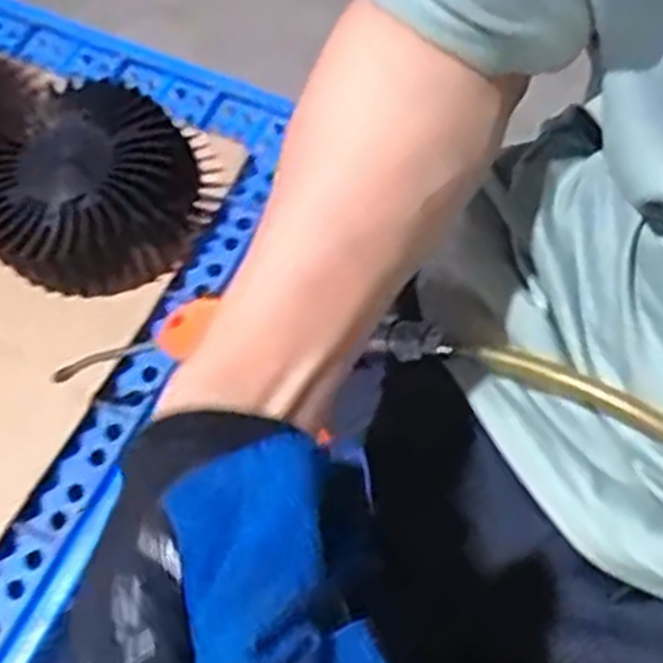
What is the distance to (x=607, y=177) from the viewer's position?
0.418m

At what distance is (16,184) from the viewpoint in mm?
661

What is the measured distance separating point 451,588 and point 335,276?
0.173 metres

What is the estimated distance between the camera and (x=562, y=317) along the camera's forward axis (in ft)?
1.436

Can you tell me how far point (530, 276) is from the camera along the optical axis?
458 mm

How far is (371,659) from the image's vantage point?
10.50 inches

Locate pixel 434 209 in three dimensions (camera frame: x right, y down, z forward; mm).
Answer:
(43, -52, 382)

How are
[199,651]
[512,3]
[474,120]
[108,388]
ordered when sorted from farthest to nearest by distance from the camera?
[108,388] > [474,120] > [512,3] > [199,651]

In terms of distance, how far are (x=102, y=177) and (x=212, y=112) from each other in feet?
0.453

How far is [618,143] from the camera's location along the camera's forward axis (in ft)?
1.205

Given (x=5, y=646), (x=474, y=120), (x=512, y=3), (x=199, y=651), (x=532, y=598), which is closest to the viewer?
(x=199, y=651)

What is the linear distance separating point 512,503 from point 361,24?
0.237m

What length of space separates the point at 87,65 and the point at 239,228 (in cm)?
21.5

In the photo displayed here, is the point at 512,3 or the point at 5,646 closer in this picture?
the point at 512,3

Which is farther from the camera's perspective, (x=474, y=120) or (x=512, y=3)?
(x=474, y=120)

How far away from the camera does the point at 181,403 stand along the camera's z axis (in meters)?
0.327

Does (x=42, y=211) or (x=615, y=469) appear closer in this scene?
(x=615, y=469)

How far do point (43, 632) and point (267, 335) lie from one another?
13.88 inches

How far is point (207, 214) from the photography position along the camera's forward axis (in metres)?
0.711

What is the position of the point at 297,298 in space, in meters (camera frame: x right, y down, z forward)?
(-0.013, -0.013, 0.354)

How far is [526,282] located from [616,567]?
0.142 metres

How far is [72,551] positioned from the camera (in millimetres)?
619

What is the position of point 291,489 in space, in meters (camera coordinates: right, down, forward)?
(-0.011, 0.045, 0.273)
